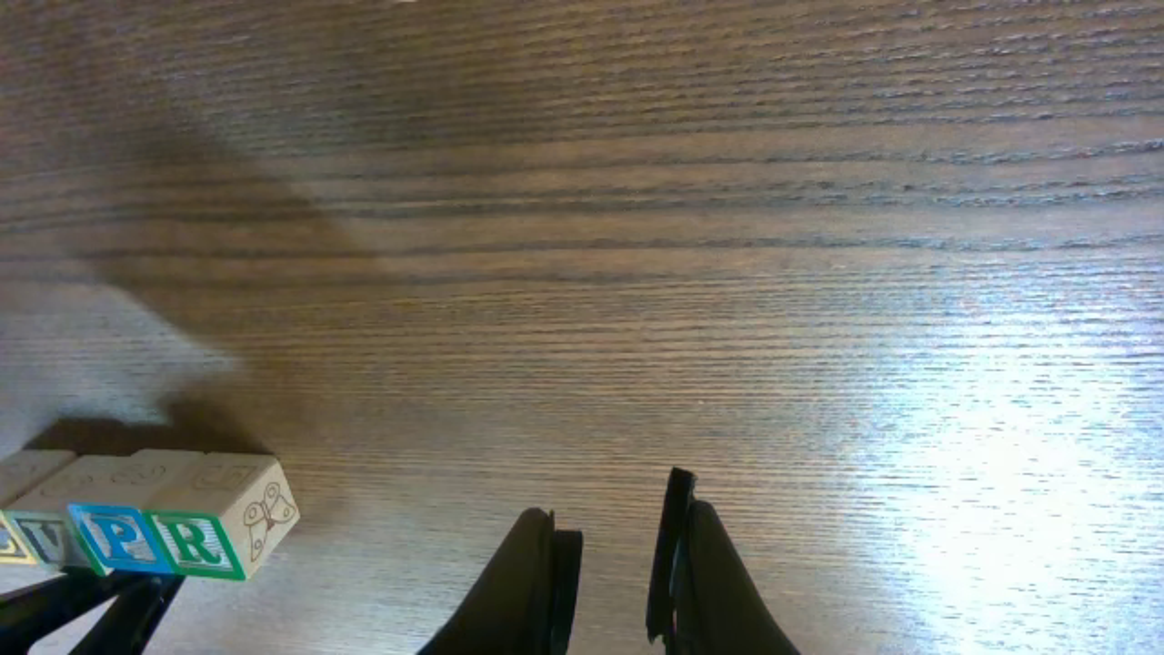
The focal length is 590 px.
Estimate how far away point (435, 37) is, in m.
0.140
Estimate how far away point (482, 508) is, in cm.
20.3
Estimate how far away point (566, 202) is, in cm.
15.2
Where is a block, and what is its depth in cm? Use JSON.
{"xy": [224, 515], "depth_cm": 18.8}
